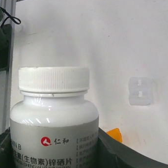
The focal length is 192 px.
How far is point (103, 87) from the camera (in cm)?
43.1
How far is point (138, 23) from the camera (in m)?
0.511
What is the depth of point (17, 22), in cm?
62.0
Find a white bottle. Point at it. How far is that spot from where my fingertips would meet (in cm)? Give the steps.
Where the fingertips would meet: at (55, 127), depth ≈ 14.9 cm
White bottle: at (54, 118), depth ≈ 8.8 cm
Forward = object depth - fingertip depth = 8.8 - 14.9 = -6.1 cm
Right of the fingertips ≈ 0.0 cm
Down from the fingertips ≈ -1.1 cm
Straight-line distance = √(forward² + right² + down²) = √((-6.1)² + 0.0² + (-1.1)²) = 6.2 cm
